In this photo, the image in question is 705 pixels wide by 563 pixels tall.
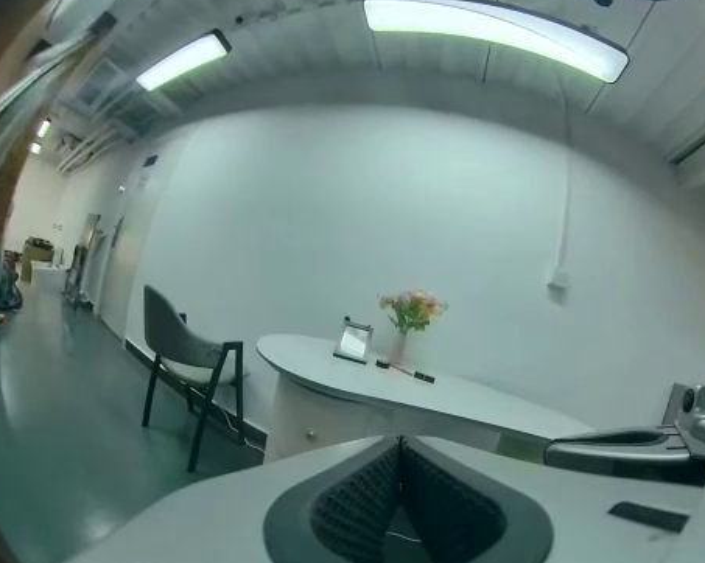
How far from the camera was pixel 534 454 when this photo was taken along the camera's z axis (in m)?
0.453

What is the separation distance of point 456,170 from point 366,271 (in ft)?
2.418

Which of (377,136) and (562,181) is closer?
(562,181)

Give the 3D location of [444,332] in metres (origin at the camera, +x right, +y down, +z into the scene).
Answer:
(0.422, 0.229, 1.012)

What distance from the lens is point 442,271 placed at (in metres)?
1.073

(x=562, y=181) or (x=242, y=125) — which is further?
(x=242, y=125)

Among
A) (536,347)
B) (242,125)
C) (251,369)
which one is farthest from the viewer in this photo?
(242,125)

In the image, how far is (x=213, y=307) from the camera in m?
1.496

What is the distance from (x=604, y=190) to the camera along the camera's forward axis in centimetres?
87.5

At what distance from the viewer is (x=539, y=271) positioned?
0.926 meters

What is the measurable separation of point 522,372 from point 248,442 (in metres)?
1.587

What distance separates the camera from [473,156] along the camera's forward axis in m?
1.152

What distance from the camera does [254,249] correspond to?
146.5 cm

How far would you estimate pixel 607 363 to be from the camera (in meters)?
0.708

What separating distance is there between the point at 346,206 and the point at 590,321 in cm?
142.2

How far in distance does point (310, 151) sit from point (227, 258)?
86.1cm

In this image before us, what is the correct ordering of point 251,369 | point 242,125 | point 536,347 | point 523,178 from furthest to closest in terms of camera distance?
point 242,125 > point 251,369 > point 523,178 > point 536,347

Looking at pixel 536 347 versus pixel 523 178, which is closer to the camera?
pixel 536 347

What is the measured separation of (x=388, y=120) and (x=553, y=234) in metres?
1.175

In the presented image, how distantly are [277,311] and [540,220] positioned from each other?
1.490m

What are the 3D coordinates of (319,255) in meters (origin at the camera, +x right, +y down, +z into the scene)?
(-0.176, -0.139, 1.298)

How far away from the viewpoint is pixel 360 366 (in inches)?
28.82

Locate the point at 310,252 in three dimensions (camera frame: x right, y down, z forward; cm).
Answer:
(-23.0, -15.9, 132.1)
